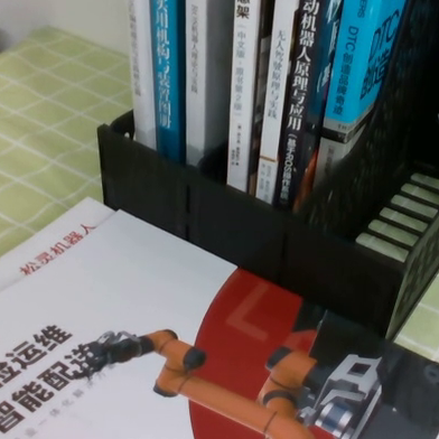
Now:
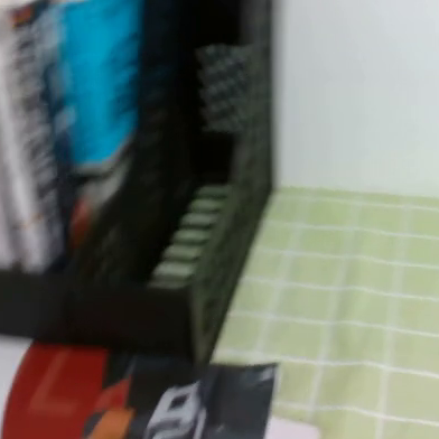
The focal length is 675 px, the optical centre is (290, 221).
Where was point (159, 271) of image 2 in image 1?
[360, 241]
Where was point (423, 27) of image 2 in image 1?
out of view
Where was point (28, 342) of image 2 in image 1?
[235, 267]
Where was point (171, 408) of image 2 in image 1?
[352, 372]
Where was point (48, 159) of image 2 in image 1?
[305, 107]
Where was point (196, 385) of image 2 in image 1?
[378, 360]
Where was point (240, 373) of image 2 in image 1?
[425, 365]
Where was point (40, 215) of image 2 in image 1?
[282, 156]
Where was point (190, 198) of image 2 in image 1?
[403, 182]
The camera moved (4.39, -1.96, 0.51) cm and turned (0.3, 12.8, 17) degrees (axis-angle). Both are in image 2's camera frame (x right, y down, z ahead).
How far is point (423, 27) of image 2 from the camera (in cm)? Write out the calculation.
In image 1: out of view, so can't triangulate
Estimated depth ≈ 57.3 cm
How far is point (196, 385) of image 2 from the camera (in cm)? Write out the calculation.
In image 1: (378, 360)
Lens distortion: small
Without the rotation = (378, 360) rotated by (-0.3, -12.8, -17) degrees = (266, 353)
Disparity in x = 266 - 196 = 70 px
Pixels from centre = 266 - 290 = -24 px
Depth = (focal length × move right - pixels from centre × move ahead) / disparity = (675 × 4.39 - (-24) × 0.51) / 70 = (2963.25 - (-12.24)) / 70 = 2975.49 / 70 = 42.5 cm
